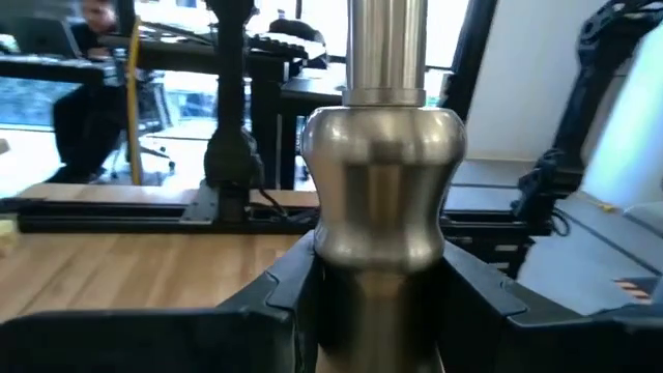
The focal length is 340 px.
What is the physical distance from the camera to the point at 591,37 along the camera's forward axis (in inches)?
21.76

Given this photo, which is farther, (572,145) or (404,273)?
(572,145)

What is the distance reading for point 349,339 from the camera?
8.2cm

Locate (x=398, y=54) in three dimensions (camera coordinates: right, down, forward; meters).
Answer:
(0.013, -0.028, 0.070)

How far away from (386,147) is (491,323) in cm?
3.8

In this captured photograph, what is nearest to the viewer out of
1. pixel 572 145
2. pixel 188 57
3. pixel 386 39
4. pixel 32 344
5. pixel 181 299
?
pixel 32 344

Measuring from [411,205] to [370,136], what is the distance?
18 millimetres

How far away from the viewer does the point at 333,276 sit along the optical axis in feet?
0.267

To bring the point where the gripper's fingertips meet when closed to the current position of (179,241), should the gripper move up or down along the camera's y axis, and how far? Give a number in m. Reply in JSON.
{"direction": "down", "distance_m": 0.071}

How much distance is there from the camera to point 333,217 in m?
0.080

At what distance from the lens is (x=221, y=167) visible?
52.1cm

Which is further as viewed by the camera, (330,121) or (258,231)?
(258,231)

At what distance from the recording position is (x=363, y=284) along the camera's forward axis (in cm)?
7.7

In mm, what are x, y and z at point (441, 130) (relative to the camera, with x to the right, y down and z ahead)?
(23, -13, 71)

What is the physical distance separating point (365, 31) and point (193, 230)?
0.615 meters

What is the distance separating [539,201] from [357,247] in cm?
68.5

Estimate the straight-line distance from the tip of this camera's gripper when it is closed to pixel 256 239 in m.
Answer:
0.528

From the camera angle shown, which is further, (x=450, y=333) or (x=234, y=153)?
(x=234, y=153)

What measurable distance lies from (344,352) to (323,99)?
0.803 meters

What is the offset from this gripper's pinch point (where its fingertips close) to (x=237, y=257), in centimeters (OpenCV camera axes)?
(-16.9, 9.2, 44.3)

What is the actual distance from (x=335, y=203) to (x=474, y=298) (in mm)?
35

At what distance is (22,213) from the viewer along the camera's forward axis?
1.935ft

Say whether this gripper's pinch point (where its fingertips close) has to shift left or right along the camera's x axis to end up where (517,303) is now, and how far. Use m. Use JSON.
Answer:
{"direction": "right", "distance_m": 0.023}

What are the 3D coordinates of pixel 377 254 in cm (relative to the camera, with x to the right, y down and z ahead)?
(1.0, 1.5, 7.6)

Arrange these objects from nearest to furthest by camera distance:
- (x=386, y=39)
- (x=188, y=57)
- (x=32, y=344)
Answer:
(x=32, y=344) → (x=386, y=39) → (x=188, y=57)

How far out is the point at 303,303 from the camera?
70 mm

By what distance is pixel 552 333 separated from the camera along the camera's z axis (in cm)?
4.4
